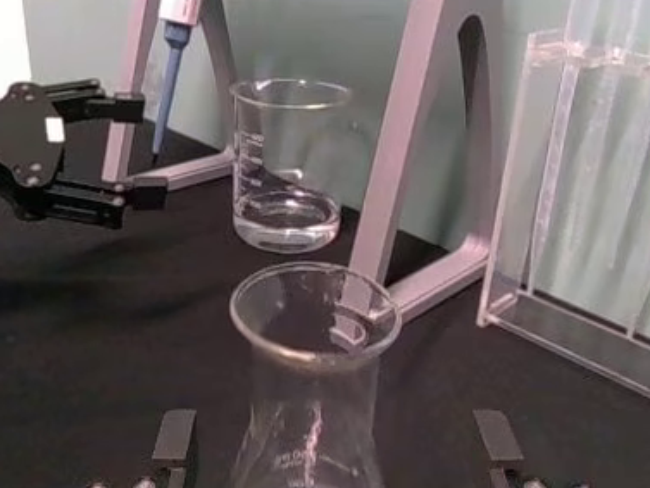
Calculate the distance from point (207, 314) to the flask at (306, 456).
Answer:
10.4 inches
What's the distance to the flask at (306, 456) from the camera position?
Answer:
7.1 inches
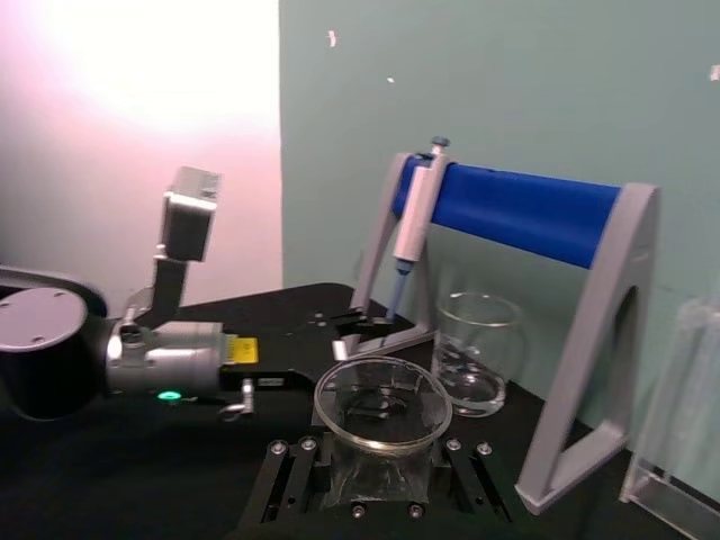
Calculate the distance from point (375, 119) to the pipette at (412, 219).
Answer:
12.3 inches
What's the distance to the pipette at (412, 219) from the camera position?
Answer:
19.1 inches
